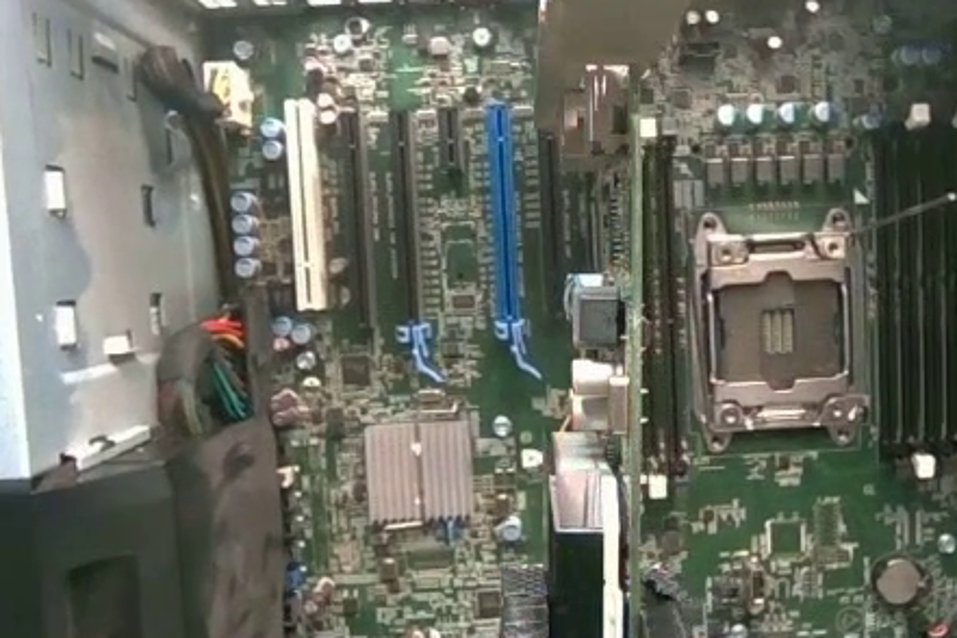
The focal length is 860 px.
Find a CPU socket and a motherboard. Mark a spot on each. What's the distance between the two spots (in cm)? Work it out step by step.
CPU socket: pixel (775, 328), depth ≈ 36.8 cm
Motherboard: pixel (432, 244), depth ≈ 36.4 cm
Offset in the image plane ≈ 15.1 cm
Depth offset = 36.8 - 36.4 = 0.4 cm
Straight-line distance = √(offset in the image plane² + depth offset²) = √(15.1² + 0.4²) = 15.1 cm
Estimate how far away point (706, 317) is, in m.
0.366
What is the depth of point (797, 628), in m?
0.380
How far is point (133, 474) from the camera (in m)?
0.242
